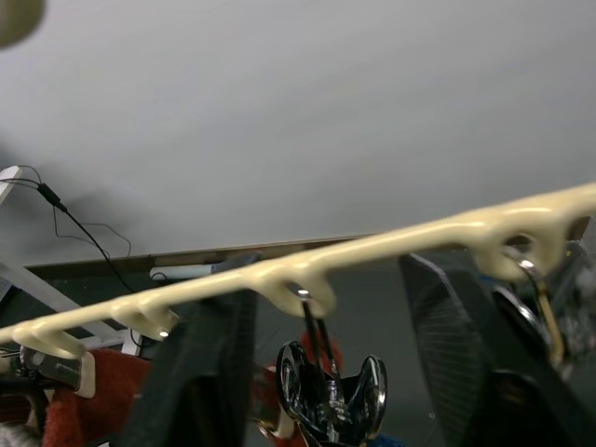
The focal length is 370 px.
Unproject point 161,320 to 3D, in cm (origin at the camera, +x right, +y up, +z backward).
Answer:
(-3.0, -2.2, -8.0)

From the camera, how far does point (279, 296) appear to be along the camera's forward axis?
0.073 meters

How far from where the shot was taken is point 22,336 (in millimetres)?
90

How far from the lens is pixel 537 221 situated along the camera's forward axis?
6.2cm

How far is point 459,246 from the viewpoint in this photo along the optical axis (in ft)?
0.214

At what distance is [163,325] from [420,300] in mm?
58

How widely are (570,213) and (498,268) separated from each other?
0.048ft

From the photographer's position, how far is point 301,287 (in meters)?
0.074

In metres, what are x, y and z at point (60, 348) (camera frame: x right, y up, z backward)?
(-0.063, -0.034, -0.095)

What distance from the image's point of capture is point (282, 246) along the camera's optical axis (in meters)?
1.121

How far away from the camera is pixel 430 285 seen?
0.259 feet

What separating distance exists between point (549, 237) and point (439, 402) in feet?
0.130

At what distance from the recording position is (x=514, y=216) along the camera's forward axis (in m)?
0.064

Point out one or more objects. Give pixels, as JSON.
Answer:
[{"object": "metal clip", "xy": [331, 392]}, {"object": "hanger bar", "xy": [280, 270]}]

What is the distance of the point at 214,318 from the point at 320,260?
23 mm
